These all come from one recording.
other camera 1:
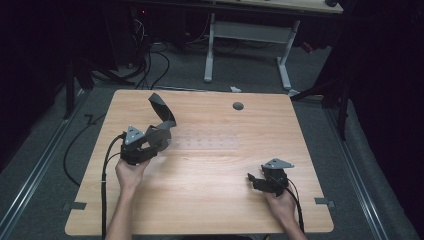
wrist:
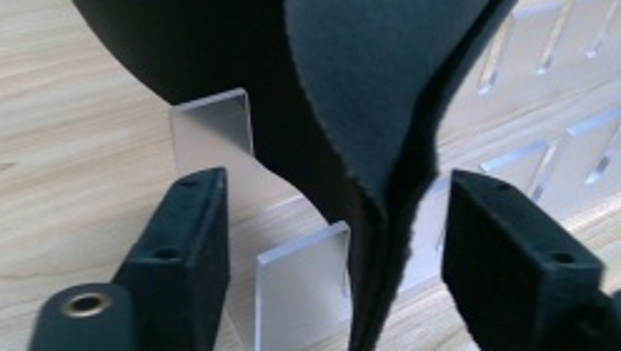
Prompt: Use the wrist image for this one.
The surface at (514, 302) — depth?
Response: Somewhere near 8.8 cm.

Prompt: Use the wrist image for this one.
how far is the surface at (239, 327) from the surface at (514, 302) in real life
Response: roughly 17.1 cm

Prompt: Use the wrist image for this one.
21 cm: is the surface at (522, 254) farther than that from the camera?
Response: nope

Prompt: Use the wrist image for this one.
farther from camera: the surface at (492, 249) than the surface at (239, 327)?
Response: nope

